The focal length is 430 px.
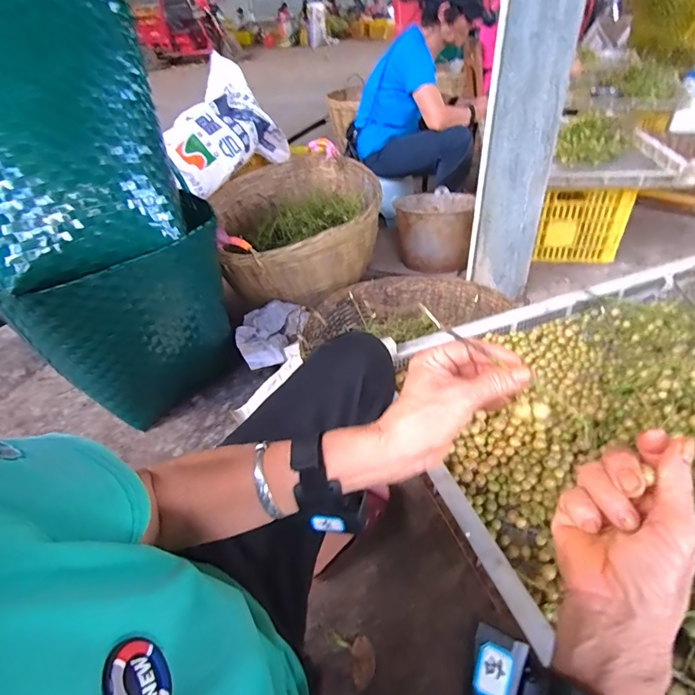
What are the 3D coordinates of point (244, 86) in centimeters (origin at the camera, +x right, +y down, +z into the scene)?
(-42.8, -108.3, 177.8)

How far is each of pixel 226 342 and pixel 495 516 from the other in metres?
0.88

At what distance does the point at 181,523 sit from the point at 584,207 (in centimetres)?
168.9

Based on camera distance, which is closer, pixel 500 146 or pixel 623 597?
pixel 623 597

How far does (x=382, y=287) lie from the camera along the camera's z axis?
4.061 ft

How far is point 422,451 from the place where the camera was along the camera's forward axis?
308 millimetres

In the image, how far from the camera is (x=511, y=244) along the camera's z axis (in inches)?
51.57

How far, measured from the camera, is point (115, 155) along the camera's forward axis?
2.547 feet

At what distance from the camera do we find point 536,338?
0.77m

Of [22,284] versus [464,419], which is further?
[22,284]

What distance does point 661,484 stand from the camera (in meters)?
0.26

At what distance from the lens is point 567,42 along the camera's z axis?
3.238 feet

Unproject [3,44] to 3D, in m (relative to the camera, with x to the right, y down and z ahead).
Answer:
(-0.486, -0.429, 0.607)

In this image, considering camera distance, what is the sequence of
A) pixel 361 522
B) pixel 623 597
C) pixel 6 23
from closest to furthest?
pixel 623 597 < pixel 361 522 < pixel 6 23

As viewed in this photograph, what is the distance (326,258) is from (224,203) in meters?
0.56

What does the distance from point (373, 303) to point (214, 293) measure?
43.6 centimetres

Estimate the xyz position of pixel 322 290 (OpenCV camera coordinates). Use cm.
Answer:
(-7.7, -17.6, 131.7)

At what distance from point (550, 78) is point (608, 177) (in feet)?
1.64

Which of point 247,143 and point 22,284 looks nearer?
point 22,284

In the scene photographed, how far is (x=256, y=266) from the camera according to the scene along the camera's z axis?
3.956 feet

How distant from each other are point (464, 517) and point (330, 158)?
136.6cm

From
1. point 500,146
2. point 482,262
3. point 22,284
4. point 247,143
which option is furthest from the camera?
point 247,143

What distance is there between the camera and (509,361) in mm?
324
